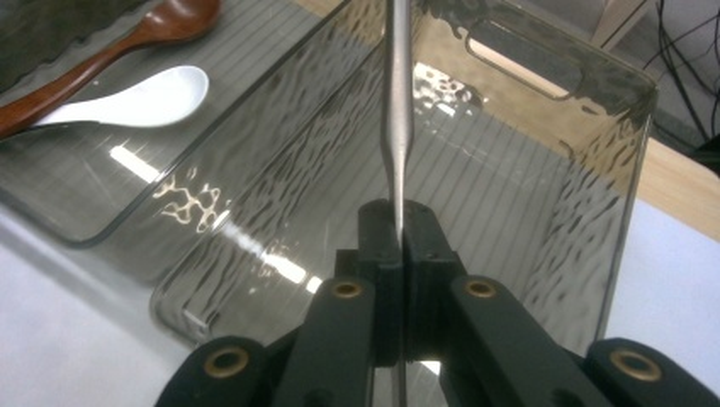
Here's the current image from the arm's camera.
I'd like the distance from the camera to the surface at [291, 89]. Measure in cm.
About 20.5cm.
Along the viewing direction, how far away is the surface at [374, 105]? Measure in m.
About 0.266m.
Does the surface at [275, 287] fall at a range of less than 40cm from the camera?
Yep.
